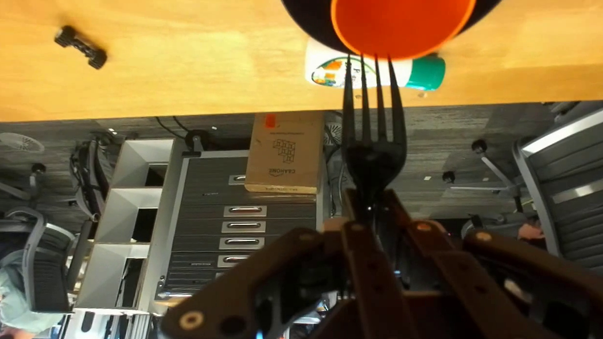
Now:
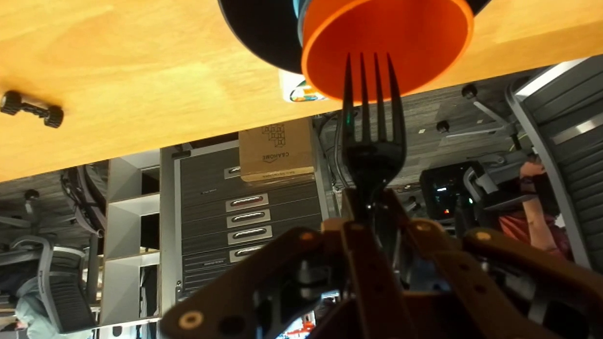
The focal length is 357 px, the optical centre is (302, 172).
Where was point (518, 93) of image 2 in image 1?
[524, 148]
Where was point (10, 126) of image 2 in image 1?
[57, 61]
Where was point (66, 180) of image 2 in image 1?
[75, 159]
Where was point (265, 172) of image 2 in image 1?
[269, 184]
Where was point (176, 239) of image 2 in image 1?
[169, 234]
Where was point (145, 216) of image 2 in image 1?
[143, 209]
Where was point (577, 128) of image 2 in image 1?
[576, 190]
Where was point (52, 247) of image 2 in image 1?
[45, 223]
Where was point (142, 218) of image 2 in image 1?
[140, 211]
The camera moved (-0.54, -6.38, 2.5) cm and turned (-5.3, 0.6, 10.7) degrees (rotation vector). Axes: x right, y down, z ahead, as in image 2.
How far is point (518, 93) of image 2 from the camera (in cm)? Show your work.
Same point in image 1: (524, 148)
Lens distortion: small
With the camera's turn undone = (524, 148) rotated by (5.3, -0.6, -10.7) degrees = (511, 74)
Disparity in y = 74 - 93 = -19 px
Pixels from centre = 74 - 172 = -98 px
Depth = (focal length * move down - pixels from centre * move ahead) / disparity = (357 * (-6.38) - (-98) * 2.5) / (-19) = (-2277.66 - (-245)) / (-19) = -2032.66 / (-19) = 107.0 cm
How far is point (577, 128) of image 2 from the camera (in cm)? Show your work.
Same point in image 1: (576, 190)
Lens distortion: small
With the camera's turn undone = (576, 190) rotated by (5.3, -0.6, -10.7) degrees = (567, 106)
Disparity in y = 106 - 128 = -22 px
Pixels from centre = 106 - 172 = -66 px
Depth = (focal length * move down - pixels from centre * move ahead) / disparity = (357 * (-6.38) - (-66) * 2.5) / (-22) = (-2277.66 - (-165)) / (-22) = -2112.66 / (-22) = 96.0 cm
